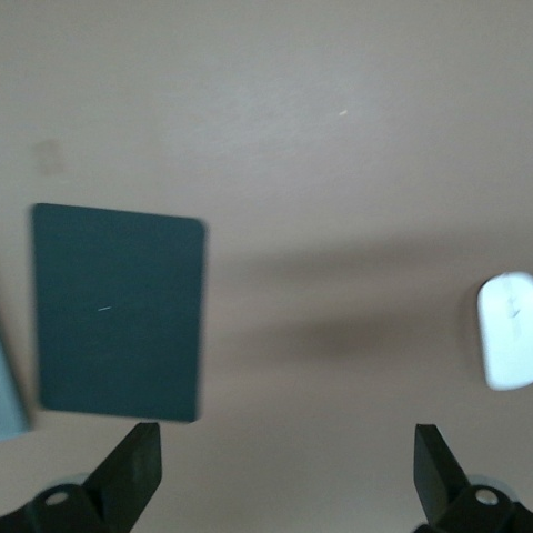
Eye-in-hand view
depth of the mouse
Roughly is fine. Don't use digits.

Three hundred ninety-six millimetres.

Relative to my gripper, is the mouse on the left or the right?

Right.

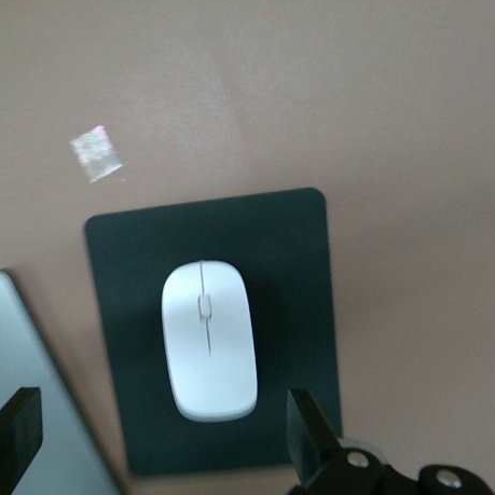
depth of the mouse at <208, 340>
Roughly is fine. Don't use digits.

Two hundred seventy-nine millimetres.

Relative to my gripper, is the mouse at <208, 340> on the left or the right?

Right.

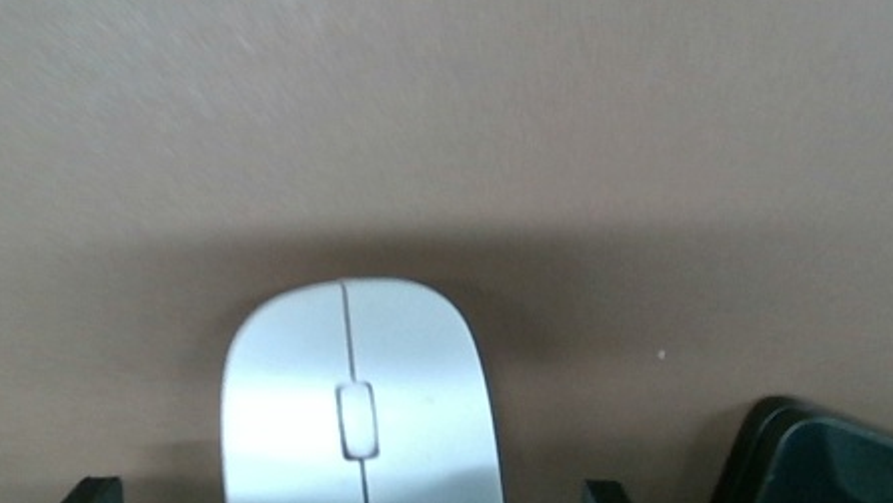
depth of the white mouse at <363, 497>
Roughly is fine. Don't use digits.

One hundred sixty-two millimetres.

